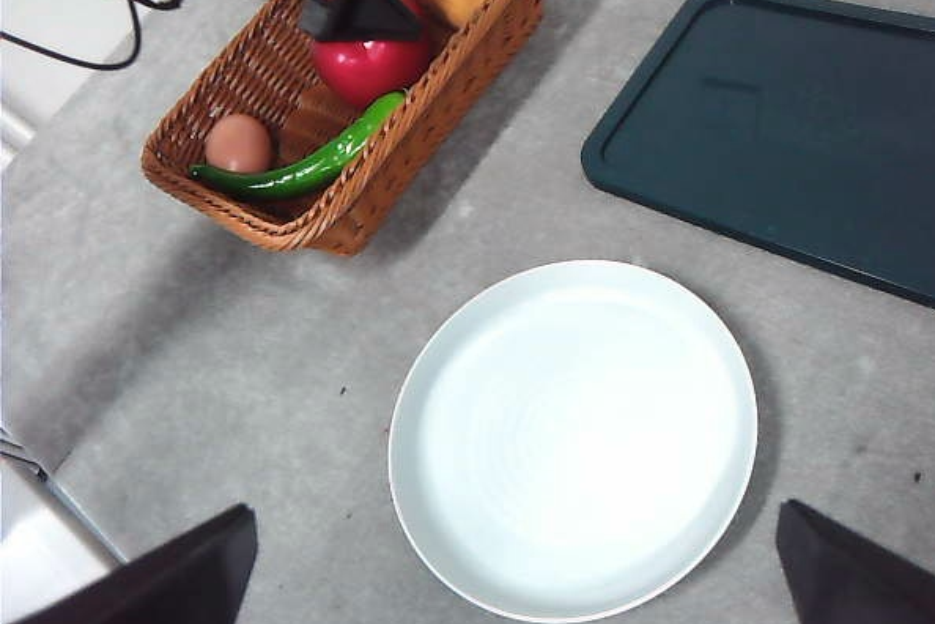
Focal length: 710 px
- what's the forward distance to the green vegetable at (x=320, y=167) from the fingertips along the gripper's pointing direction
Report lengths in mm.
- ~374 mm
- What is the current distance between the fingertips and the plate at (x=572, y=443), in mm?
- ~237 mm
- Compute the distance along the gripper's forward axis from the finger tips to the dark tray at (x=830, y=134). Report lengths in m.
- ~0.29 m
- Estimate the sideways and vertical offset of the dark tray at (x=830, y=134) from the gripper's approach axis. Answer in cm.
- 17 cm to the right / 4 cm up
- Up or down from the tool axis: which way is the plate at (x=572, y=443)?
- down
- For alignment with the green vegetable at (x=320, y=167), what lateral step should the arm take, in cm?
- 13 cm to the left
